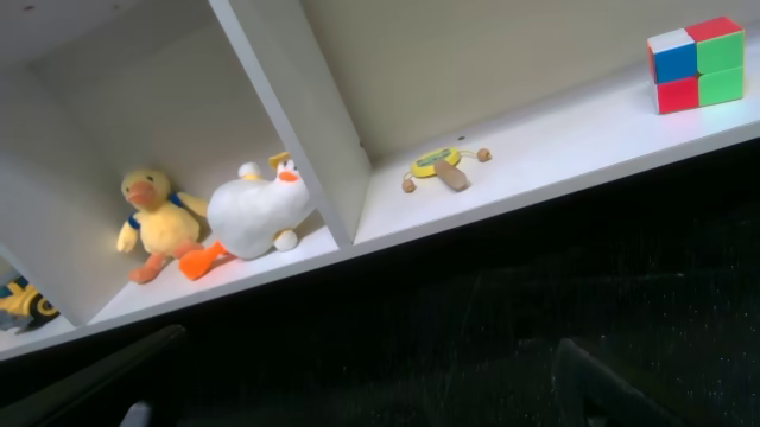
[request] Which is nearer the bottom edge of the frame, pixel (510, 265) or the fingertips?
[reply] the fingertips
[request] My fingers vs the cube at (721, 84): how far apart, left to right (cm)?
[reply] right by 24 cm
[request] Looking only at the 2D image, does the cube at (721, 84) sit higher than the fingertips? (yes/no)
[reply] yes
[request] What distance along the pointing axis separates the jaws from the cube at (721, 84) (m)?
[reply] 0.22 m
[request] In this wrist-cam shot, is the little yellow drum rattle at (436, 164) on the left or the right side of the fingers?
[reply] right
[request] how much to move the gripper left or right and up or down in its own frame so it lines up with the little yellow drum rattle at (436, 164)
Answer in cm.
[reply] right by 5 cm, then down by 6 cm
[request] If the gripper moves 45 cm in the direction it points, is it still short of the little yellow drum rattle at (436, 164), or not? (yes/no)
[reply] no
